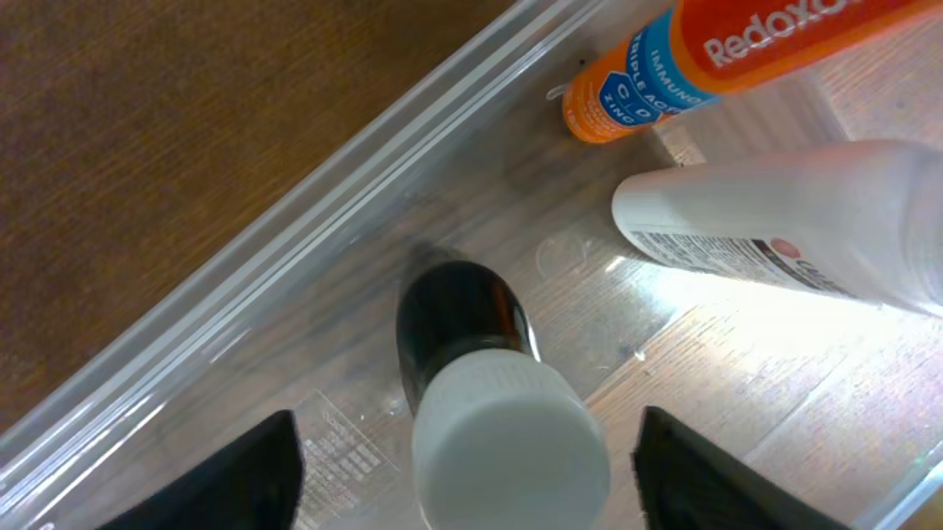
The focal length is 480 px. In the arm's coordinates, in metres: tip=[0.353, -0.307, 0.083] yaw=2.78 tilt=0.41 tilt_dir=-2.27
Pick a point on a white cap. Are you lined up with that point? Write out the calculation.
White cap: pixel (494, 420)
Where the gripper would land: (468, 435)
Error right in the image ~ 0.001 m
Error up in the image ~ 0.011 m
Image right, in the arm's axes = (cos(yaw), sin(yaw)) = (cos(2.78), sin(2.78)) = (-0.935, 0.354)
Image up, in the arm's axes = (-sin(yaw), cos(yaw)) = (-0.354, -0.935)
Move = error right * image right + error up * image up = 0.001 * (-0.935, 0.354) + 0.011 * (-0.354, -0.935) = (-0.005, -0.010) m
New position = tip + move = (0.353, -0.307) + (-0.005, -0.010) = (0.348, -0.317) m
Length of the move = sqrt((-0.005)**2 + (-0.010)**2) = 0.011 m
Lined up (within 0.02 m)? 0.011 < 0.02, so yes
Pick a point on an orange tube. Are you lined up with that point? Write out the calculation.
Orange tube: pixel (693, 61)
Where the gripper would land: (468, 435)
Error right in the image ~ 0.054 m
Error up in the image ~ 0.081 m
Image right, in the arm's axes = (cos(yaw), sin(yaw)) = (cos(2.78), sin(2.78)) = (-0.935, 0.354)
Image up, in the arm's axes = (-sin(yaw), cos(yaw)) = (-0.354, -0.935)
Move = error right * image right + error up * image up = 0.054 * (-0.935, 0.354) + 0.081 * (-0.354, -0.935) = (-0.079, -0.057) m
New position = tip + move = (0.353, -0.307) + (-0.079, -0.057) = (0.274, -0.364) m
Length of the move = sqrt((-0.079)**2 + (-0.057)**2) = 0.097 m
Lined up (within 0.02 m)? 0.097 >= 0.02, so no
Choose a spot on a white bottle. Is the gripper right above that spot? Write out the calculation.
White bottle: pixel (796, 221)
Where the gripper would land: (468, 435)
Error right in the image ~ 0.073 m
Error up in the image ~ 0.044 m
Image right, in the arm's axes = (cos(yaw), sin(yaw)) = (cos(2.78), sin(2.78)) = (-0.935, 0.354)
Image up, in the arm's axes = (-sin(yaw), cos(yaw)) = (-0.354, -0.935)
Move = error right * image right + error up * image up = 0.073 * (-0.935, 0.354) + 0.044 * (-0.354, -0.935) = (-0.084, -0.015) m
New position = tip + move = (0.353, -0.307) + (-0.084, -0.015) = (0.269, -0.322) m
Length of the move = sqrt((-0.084)**2 + (-0.015)**2) = 0.085 m
Lined up (within 0.02 m)? 0.085 >= 0.02, so no
